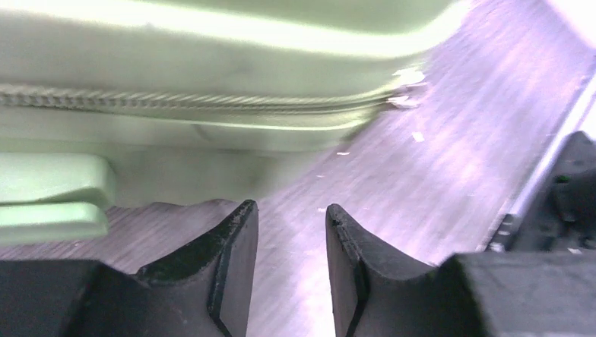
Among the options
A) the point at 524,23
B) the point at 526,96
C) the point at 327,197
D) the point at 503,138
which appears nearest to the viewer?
the point at 327,197

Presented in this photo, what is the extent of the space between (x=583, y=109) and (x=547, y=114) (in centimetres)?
7.3

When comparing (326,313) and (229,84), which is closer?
(229,84)

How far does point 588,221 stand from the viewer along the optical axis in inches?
10.54

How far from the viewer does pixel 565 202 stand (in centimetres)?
28.1

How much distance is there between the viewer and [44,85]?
0.07 meters

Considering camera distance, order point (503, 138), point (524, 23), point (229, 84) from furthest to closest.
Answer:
point (524, 23)
point (503, 138)
point (229, 84)

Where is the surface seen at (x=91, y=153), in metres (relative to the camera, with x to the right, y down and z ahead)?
(-0.061, -0.004, 0.096)

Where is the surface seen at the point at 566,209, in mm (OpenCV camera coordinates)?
(230, 35, 279)

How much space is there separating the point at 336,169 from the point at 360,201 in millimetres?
28

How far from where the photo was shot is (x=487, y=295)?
0.105 ft

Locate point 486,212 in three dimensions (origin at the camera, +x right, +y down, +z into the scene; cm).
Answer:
(15.4, 3.6, 26.7)

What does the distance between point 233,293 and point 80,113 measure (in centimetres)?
6.1

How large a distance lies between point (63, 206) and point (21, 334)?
73mm

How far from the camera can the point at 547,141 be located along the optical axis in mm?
332

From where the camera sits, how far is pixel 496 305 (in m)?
0.03

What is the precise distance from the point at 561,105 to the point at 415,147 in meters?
0.23

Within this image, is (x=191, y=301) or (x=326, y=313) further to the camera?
(x=326, y=313)

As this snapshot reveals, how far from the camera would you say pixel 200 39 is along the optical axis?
66 millimetres

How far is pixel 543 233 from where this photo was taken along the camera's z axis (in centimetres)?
26.9

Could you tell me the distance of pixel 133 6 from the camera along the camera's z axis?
2.41 inches

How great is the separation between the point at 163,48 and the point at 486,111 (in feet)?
1.06
